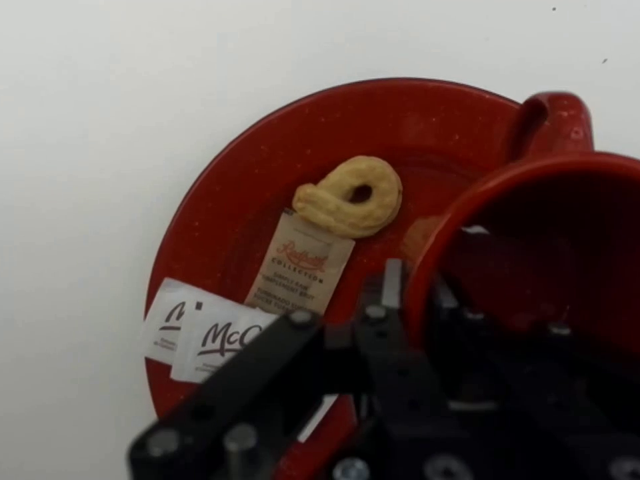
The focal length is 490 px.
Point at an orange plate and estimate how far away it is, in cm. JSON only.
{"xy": [260, 159], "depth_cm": 25.5}
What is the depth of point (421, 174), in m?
0.261
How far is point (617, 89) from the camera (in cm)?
25.3
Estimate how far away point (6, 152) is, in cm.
28.7
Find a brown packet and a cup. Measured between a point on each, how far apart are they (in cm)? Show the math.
Brown packet: at (299, 267), depth ≈ 26.6 cm
Cup: at (593, 253), depth ≈ 18.8 cm
Gap in the image plane ≈ 11.6 cm
Depth gap = 26.6 - 18.8 = 7.8 cm
Distance = √(gap in the image plane² + depth gap²) = √(11.6² + 7.8²) = 14.0 cm
